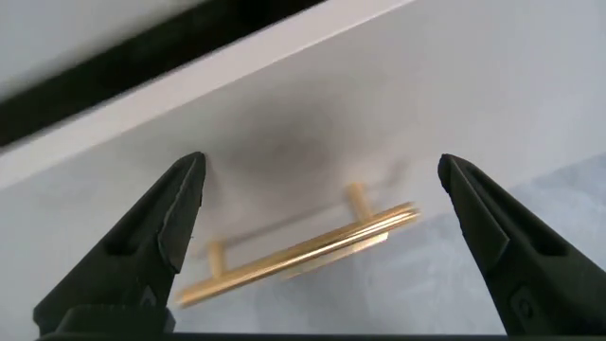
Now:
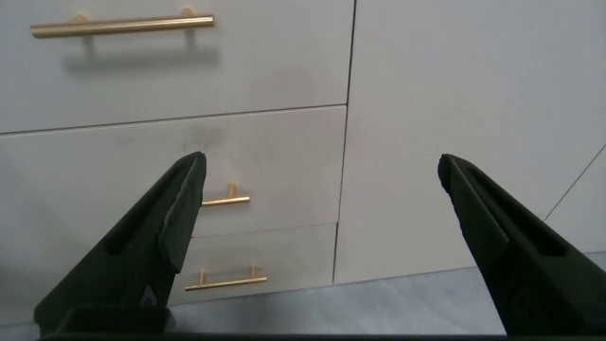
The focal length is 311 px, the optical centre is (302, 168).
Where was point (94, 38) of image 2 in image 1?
out of view
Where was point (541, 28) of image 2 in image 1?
out of view
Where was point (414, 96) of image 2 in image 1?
out of view
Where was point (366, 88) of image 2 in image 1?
out of view
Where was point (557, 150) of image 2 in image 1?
out of view
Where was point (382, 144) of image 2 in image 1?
out of view
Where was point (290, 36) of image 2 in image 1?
out of view
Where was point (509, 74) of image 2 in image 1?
out of view
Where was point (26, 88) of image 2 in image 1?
out of view
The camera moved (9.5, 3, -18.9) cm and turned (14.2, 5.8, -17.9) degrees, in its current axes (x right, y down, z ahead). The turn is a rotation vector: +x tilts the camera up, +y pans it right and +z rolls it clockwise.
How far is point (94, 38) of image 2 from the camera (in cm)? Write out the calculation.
In image 1: out of view, so can't triangulate
Estimated depth: about 28.0 cm
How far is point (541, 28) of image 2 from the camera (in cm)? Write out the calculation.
In image 1: out of view, so can't triangulate
Estimated depth: about 33.6 cm
